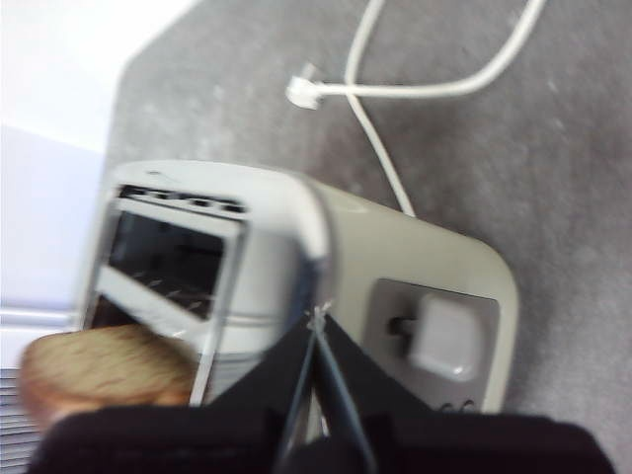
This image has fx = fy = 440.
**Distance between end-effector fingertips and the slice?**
Estimated at 13.4 centimeters.

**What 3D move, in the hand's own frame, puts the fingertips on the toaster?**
0.6 centimeters to the left, 1.1 centimeters up and 2.5 centimeters forward in the hand's frame.

